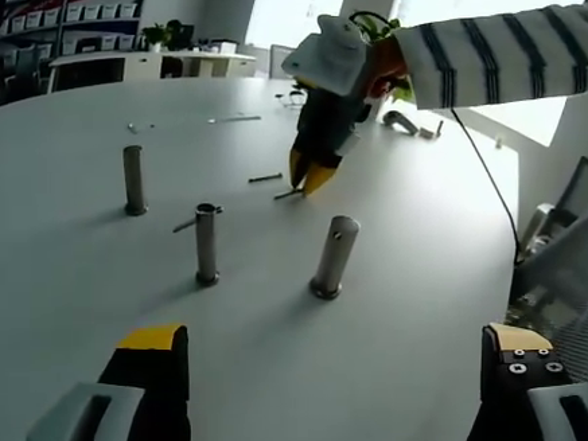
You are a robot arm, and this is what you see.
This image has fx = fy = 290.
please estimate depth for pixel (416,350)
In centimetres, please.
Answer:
Roughly 18.2cm.
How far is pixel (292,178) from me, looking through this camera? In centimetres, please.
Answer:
The depth is 34.4cm.
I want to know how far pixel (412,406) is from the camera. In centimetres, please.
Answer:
It's roughly 14.3cm from the lens.
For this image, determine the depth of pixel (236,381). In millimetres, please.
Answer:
147mm from the camera.
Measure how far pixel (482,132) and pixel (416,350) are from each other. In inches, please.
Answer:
94.3in
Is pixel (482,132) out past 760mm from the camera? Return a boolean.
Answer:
True
